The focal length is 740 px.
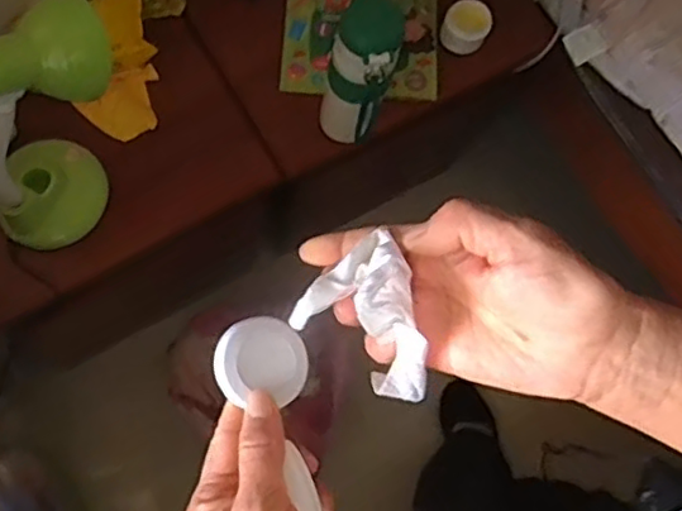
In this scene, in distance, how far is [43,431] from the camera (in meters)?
1.339

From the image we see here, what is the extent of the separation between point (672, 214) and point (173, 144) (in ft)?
2.255

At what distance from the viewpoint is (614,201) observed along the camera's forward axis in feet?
3.783

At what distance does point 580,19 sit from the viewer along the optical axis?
1.059 metres

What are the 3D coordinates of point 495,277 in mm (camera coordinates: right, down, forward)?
(64, 9, 331)

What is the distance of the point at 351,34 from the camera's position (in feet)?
2.584

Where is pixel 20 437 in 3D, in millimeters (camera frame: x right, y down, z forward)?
(-605, 343, 1324)

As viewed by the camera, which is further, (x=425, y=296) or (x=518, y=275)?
(x=425, y=296)

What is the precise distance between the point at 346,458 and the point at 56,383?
566mm

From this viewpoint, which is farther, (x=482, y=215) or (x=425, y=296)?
(x=425, y=296)

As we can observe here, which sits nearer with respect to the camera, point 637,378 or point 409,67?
point 637,378

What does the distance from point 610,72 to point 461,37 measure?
0.695ft

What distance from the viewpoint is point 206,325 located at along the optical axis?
3.945 feet

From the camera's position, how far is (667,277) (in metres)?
1.142

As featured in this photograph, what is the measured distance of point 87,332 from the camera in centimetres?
138.0

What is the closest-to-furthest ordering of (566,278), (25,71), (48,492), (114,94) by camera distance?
1. (566,278)
2. (25,71)
3. (114,94)
4. (48,492)

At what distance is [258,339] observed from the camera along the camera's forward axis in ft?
1.222

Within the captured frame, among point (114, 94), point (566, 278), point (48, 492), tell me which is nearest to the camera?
point (566, 278)

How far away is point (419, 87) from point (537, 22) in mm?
202

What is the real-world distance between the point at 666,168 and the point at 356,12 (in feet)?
1.712

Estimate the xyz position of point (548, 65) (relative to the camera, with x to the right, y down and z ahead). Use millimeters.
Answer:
(293, -279, 1123)

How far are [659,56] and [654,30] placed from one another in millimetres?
34

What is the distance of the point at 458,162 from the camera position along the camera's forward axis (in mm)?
1249
